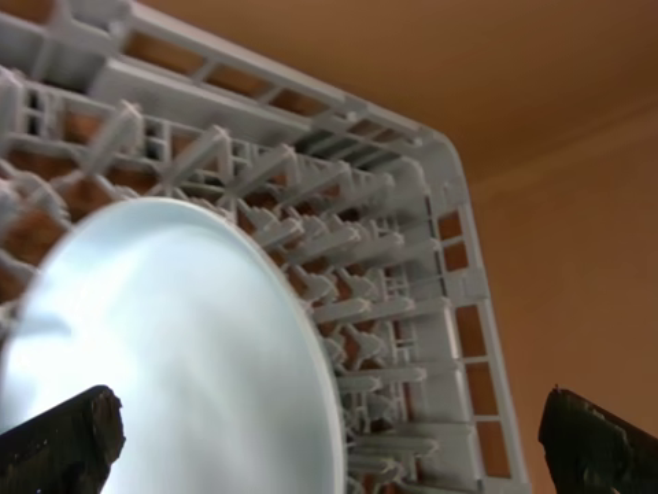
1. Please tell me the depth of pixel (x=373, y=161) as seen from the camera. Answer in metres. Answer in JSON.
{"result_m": 0.454}
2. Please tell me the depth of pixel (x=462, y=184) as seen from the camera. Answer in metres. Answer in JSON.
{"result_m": 0.444}
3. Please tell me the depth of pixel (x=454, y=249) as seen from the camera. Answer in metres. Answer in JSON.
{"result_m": 0.443}
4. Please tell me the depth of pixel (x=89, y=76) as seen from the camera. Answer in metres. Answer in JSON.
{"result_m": 0.278}
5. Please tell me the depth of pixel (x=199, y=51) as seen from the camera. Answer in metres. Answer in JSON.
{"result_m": 0.271}
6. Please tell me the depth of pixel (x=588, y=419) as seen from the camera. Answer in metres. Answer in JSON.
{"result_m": 0.079}
